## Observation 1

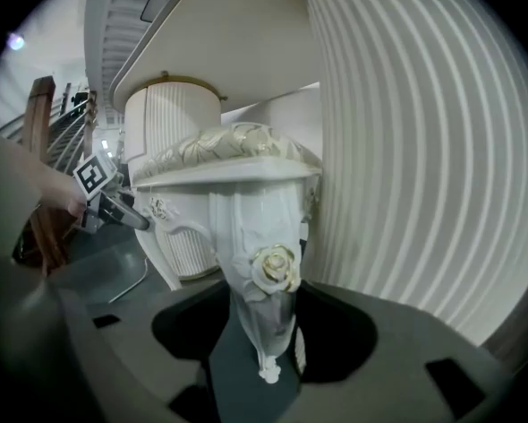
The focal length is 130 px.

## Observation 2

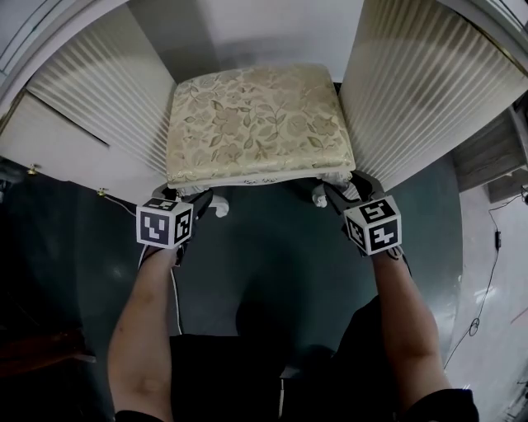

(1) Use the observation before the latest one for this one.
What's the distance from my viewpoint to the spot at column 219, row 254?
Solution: 9.3 centimeters
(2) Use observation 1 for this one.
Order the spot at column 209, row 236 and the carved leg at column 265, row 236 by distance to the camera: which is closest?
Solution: the carved leg at column 265, row 236
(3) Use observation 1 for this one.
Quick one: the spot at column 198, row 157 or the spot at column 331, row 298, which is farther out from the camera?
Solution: the spot at column 198, row 157
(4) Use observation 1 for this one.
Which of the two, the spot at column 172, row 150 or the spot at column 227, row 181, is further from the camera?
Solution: the spot at column 172, row 150
